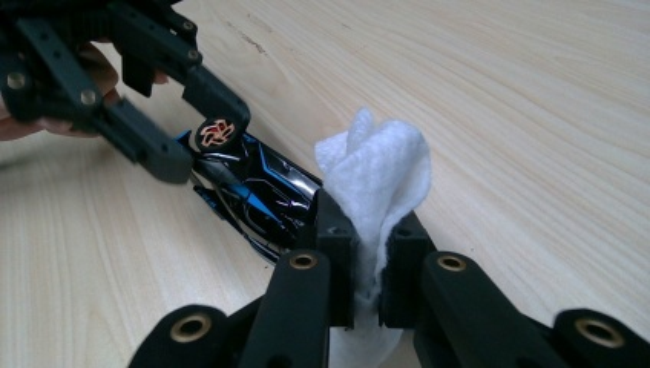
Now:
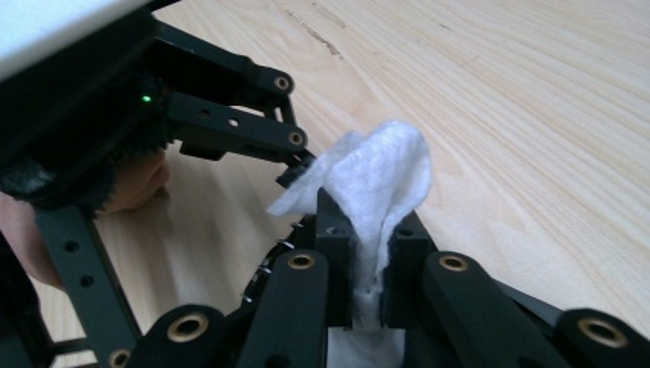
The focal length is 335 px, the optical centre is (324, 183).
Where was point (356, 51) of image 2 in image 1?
[277, 49]
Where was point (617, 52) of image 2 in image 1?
[460, 37]
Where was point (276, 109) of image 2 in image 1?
moved
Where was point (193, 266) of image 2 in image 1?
[149, 204]
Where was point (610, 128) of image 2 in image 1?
[445, 87]
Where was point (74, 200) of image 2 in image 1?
moved
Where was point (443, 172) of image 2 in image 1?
[329, 126]
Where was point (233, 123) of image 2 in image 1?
moved
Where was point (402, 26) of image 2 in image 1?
[314, 28]
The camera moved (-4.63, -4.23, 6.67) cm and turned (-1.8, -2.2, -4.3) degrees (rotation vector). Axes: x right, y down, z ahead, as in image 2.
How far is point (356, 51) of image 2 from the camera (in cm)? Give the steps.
Same point in image 1: (277, 49)
Lens distortion: small
Without the rotation = (277, 49) rotated by (1.8, 2.2, 4.3) degrees = (300, 35)
Shift in x = 300 - 356 = -56 px
Pixels from centre = 300 - 324 = -24 px
Depth = (focal length · move right - pixels from centre · move ahead) / shift = (335 · (-4.63) - (-24) · 6.67) / (-56) = (-1551.05 - (-160.08)) / (-56) = -1390.97 / (-56) = 24.8 cm
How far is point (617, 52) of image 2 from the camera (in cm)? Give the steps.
Same point in image 1: (460, 37)
Lens distortion: small
Without the rotation = (460, 37) rotated by (1.8, 2.2, 4.3) degrees = (489, 33)
Shift in x = 489 - 617 = -128 px
Pixels from centre = 489 - 324 = 165 px
Depth = (focal length · move right - pixels from centre · move ahead) / shift = (335 · (-4.63) - 165 · 6.67) / (-128) = (-1551.05 - 1100.55) / (-128) = -2651.6 / (-128) = 20.7 cm
